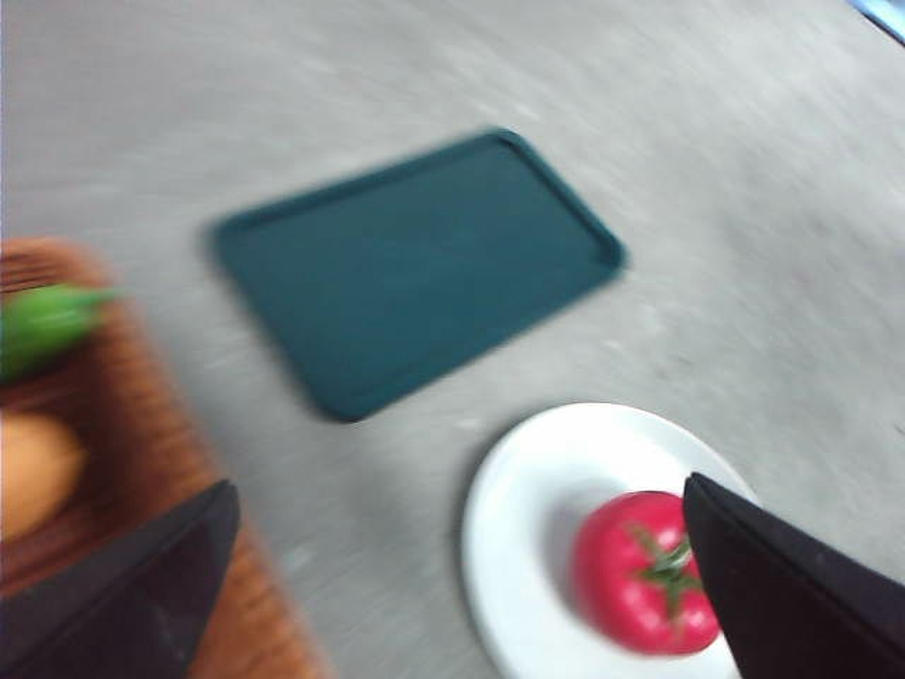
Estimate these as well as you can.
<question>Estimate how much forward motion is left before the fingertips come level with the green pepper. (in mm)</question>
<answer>161 mm</answer>
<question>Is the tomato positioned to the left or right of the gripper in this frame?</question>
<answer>Right</answer>
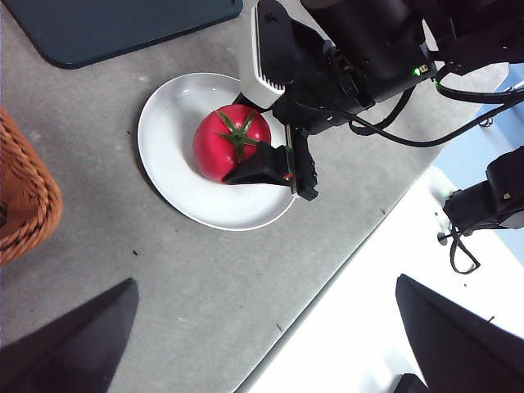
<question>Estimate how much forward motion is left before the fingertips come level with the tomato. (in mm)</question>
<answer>246 mm</answer>
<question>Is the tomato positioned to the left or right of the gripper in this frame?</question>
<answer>Left</answer>
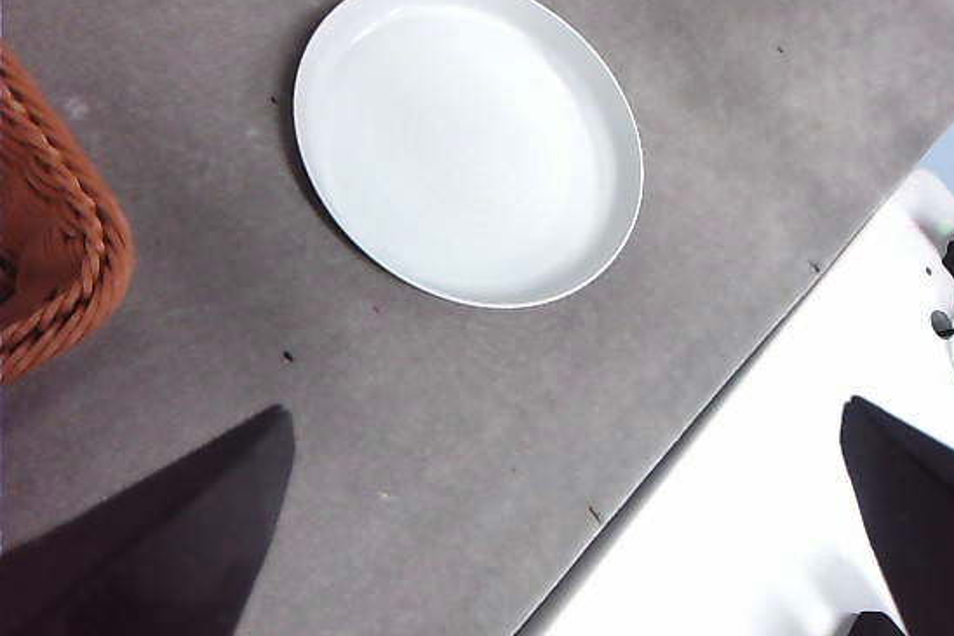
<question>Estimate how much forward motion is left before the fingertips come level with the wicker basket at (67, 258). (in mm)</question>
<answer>142 mm</answer>
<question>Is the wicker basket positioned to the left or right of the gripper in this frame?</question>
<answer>Left</answer>
